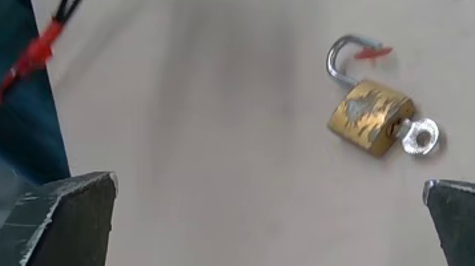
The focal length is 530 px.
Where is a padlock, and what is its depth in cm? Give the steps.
Position in the image: (373, 117)
Opposite edges: (333, 131), (393, 89)
Apparent size = sqrt((393 - 333)^2 + (131 - 89)^2) = 73 px
Real size ≈ 2.7 cm
Distance = focal length * real size / apparent size = 530 * 2.7 / 73 = 19.6 cm
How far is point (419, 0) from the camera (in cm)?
22.0
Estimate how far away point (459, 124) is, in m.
0.183
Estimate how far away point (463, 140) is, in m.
0.180
